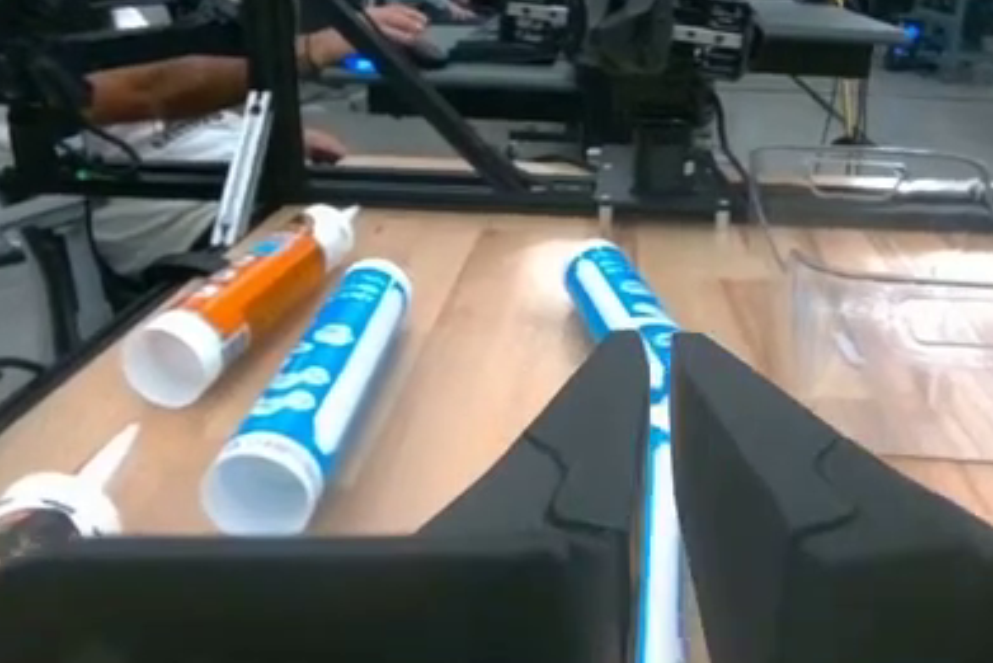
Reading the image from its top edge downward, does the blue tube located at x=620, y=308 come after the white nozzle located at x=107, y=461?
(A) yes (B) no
(B)
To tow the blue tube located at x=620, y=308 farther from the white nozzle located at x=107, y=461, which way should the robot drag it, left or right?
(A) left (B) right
(B)
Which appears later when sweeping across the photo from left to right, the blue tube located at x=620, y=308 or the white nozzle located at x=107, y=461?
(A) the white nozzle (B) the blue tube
(B)
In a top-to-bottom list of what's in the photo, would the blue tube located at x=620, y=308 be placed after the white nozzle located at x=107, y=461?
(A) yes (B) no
(B)
